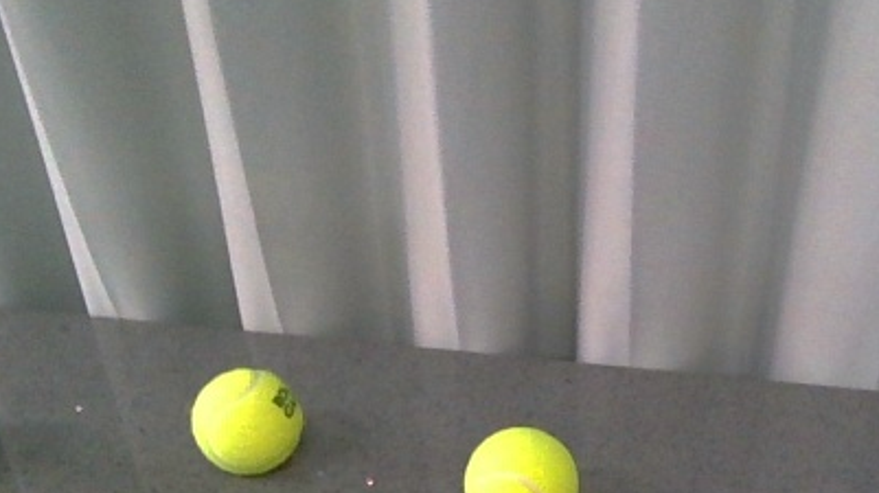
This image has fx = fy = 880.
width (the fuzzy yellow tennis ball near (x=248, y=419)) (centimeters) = 6.7
